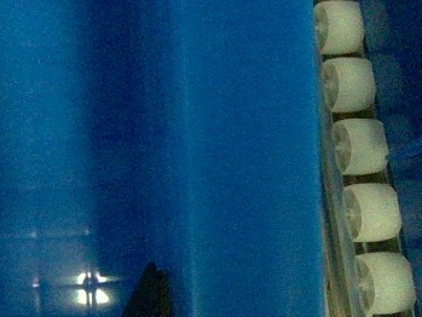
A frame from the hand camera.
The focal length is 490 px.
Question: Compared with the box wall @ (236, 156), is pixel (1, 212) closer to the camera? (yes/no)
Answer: No

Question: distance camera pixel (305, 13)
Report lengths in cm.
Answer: 6.4 cm

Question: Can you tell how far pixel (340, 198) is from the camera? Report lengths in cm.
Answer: 27.3 cm

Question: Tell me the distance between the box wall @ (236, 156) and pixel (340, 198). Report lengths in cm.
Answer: 22.2 cm

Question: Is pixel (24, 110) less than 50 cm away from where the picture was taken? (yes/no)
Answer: Yes

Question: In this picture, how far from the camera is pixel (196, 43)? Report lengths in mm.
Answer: 63 mm

